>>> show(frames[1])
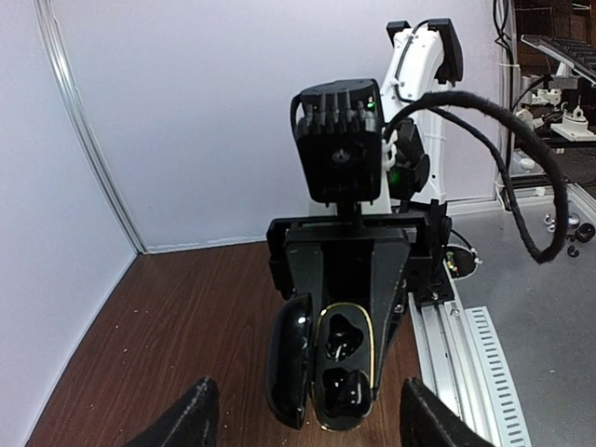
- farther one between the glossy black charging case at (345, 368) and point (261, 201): point (261, 201)
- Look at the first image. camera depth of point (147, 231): 0.85 metres
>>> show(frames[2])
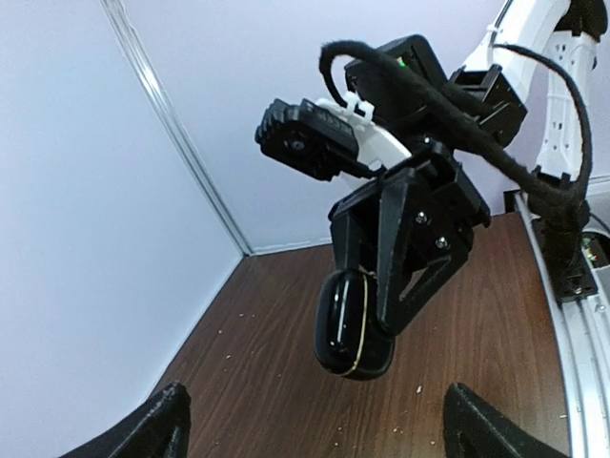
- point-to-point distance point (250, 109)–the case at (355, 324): 0.66 metres
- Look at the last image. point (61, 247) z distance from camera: 0.49 metres
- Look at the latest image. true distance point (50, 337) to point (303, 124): 0.60 metres
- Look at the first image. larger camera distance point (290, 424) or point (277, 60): point (277, 60)
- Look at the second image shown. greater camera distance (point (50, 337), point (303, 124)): point (50, 337)
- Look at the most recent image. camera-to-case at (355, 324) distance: 0.14 metres
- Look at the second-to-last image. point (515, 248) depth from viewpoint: 0.53 metres
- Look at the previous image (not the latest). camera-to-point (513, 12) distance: 0.42 metres
